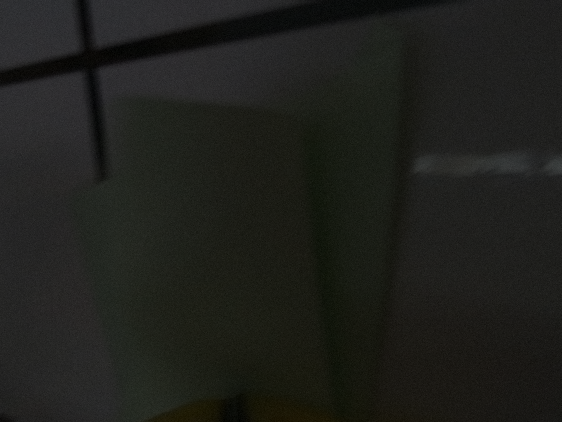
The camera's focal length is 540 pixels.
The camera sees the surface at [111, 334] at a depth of 12 cm.
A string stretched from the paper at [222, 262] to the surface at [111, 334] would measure 5 cm.
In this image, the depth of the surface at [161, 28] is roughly 10 cm.
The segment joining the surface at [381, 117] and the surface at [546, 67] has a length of 2 cm.
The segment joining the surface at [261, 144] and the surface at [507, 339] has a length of 5 cm.
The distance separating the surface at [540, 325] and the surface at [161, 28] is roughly 8 cm.
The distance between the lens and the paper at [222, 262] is 9 cm.
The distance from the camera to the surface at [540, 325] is 7 cm.
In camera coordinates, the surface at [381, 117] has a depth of 8 cm.
